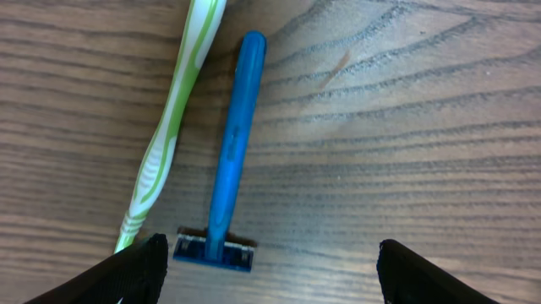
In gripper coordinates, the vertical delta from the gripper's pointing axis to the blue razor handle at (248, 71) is 53 mm up.
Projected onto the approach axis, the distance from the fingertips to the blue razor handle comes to 43 mm.
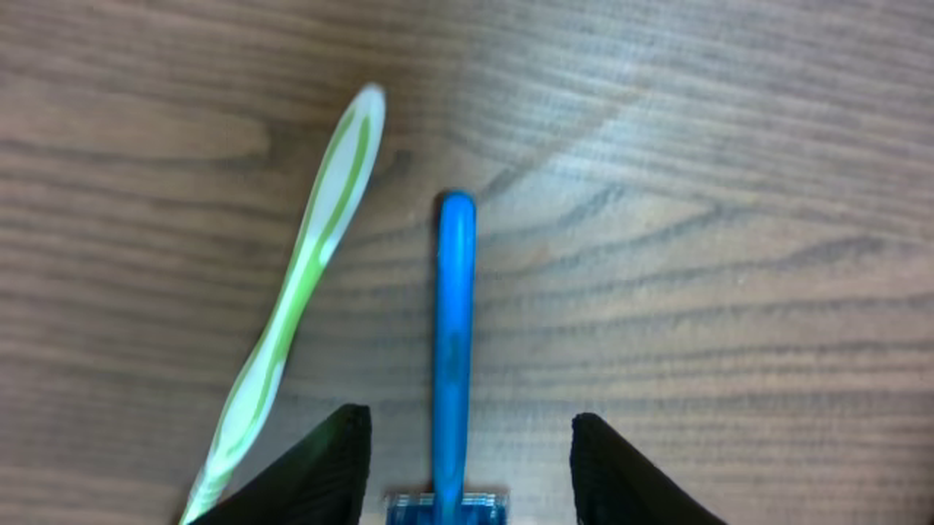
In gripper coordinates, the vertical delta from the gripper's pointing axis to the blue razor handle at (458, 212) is 26 mm up.
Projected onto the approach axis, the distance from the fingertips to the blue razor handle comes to 57 mm.
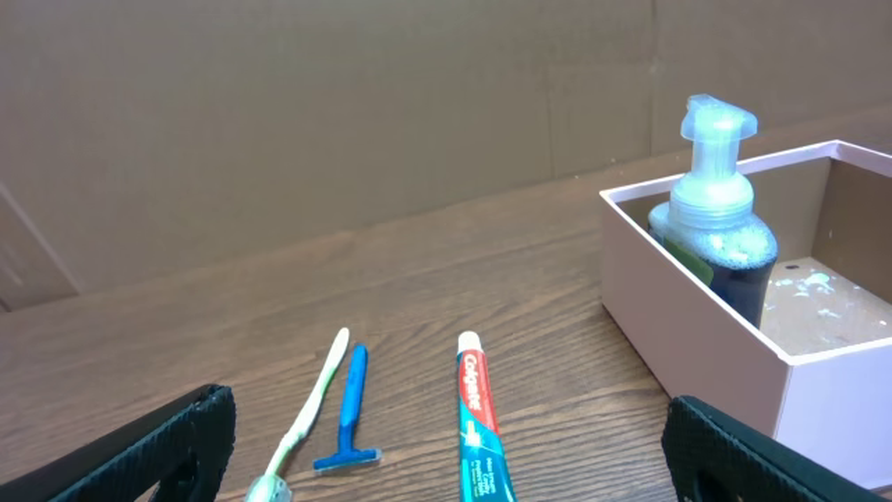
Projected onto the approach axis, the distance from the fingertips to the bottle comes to 163 mm.
